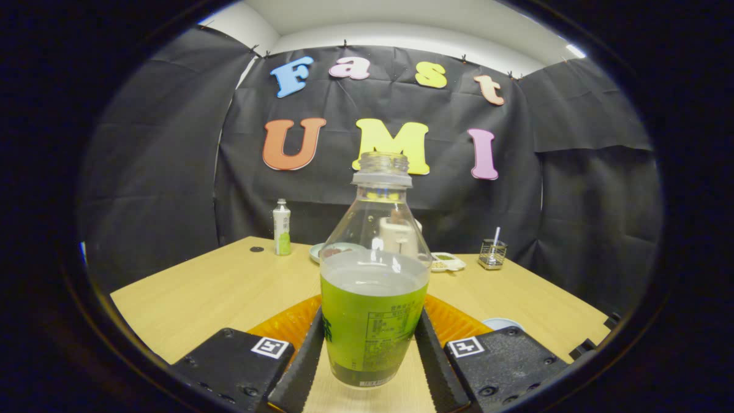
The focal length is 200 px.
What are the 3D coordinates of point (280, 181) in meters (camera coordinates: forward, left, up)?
(0.823, 0.386, 0.131)

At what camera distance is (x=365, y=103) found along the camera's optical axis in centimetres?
86.0

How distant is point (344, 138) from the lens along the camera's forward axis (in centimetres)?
84.8

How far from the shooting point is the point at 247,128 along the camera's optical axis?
81.3cm

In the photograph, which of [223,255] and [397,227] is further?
[223,255]

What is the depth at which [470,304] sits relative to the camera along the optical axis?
1.150ft

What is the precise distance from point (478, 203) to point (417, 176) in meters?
0.324

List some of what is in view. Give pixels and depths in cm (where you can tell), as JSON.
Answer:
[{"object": "white dish", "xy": [448, 261], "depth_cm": 60.9}, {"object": "plate", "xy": [328, 252], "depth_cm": 10.0}, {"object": "orange ribbed coaster", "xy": [282, 325], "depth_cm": 8.5}, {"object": "small metal holder", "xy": [493, 253], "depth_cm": 56.9}, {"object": "clear bottle", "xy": [374, 259]}, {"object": "wooden table", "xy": [214, 290], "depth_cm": 30.6}]

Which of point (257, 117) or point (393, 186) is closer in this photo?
point (393, 186)

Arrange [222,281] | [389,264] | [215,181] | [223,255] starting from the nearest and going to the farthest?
1. [389,264]
2. [222,281]
3. [223,255]
4. [215,181]

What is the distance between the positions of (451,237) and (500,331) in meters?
0.827

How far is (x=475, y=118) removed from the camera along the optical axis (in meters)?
0.830

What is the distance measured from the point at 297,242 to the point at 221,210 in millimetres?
457

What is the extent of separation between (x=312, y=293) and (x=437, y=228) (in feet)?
2.023

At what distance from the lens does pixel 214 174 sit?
0.770 metres

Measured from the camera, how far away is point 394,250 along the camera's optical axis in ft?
0.297

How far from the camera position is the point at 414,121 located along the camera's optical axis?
85.2cm

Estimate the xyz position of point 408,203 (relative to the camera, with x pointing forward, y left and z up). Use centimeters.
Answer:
(82.1, -17.7, 1.7)
